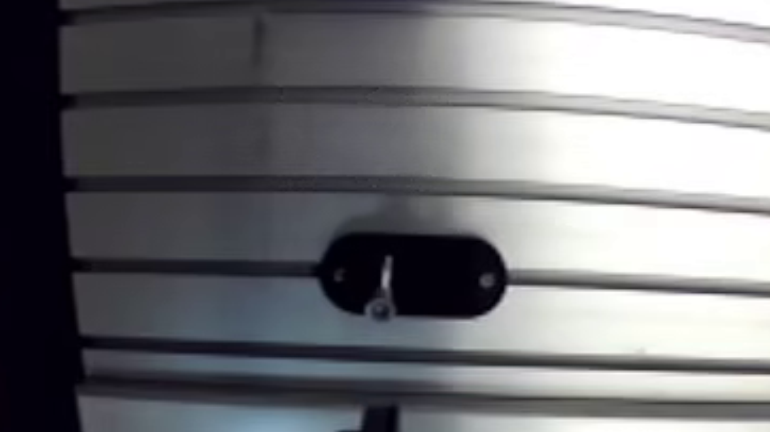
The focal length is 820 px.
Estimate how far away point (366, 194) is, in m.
0.45
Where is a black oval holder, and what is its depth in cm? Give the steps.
Position in the image: (454, 277)
Edge pixels: (315, 275), (507, 275)
Apparent size = 507 - 315 = 192 px
Actual size ≈ 10.7 cm
Depth = focal length · actual size / apparent size = 820 · 10.7 / 192 = 45.7 cm
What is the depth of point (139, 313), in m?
0.47
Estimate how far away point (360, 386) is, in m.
0.49
